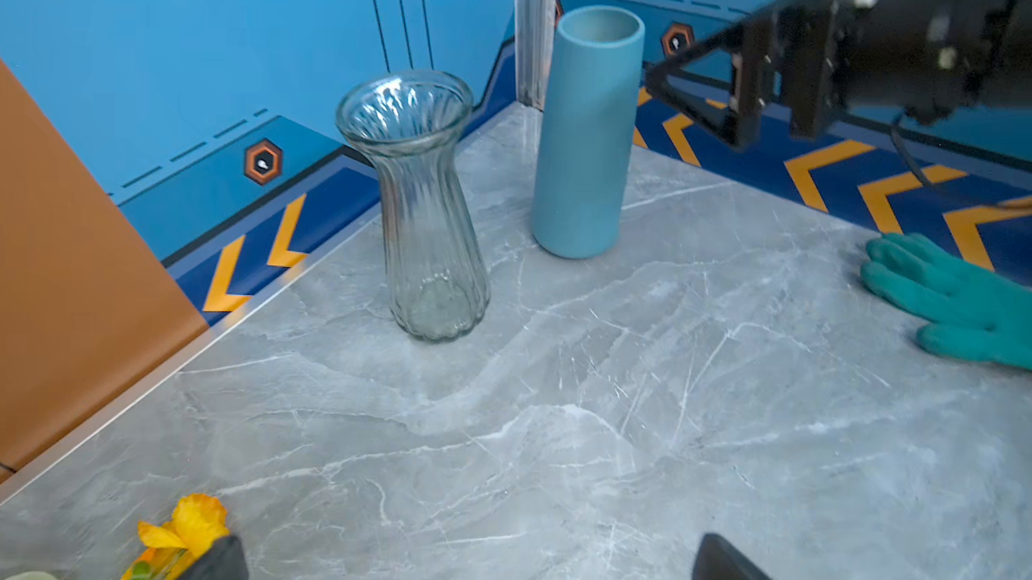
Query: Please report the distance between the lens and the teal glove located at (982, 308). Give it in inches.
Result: 16.5 in
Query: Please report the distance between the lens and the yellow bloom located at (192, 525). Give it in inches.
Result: 13.6 in
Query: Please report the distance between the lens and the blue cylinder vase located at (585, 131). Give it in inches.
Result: 16.2 in
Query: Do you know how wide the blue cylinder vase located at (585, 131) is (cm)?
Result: 8.4 cm
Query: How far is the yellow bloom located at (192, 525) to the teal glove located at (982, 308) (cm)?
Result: 69.7 cm
